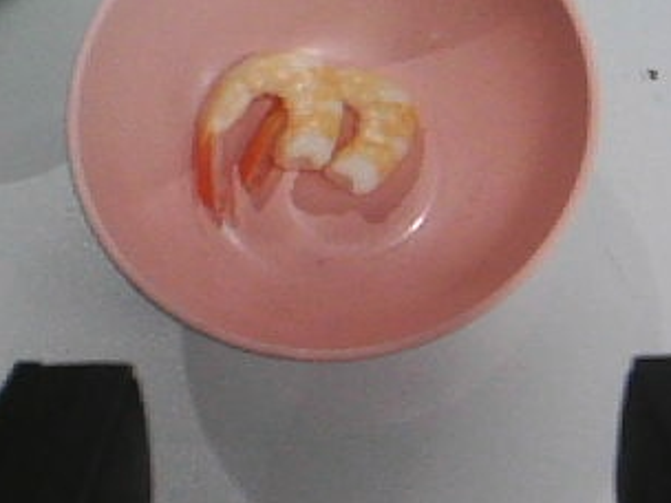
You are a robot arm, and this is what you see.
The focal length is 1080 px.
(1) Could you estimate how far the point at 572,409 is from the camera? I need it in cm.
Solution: approx. 30.4 cm
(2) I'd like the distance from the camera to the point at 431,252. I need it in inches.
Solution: approx. 12.1 in
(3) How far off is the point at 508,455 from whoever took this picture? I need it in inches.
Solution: approx. 11.9 in
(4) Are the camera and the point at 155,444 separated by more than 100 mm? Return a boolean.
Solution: true
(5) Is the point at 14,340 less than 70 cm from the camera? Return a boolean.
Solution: true
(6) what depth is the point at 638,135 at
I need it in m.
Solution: approx. 0.325 m
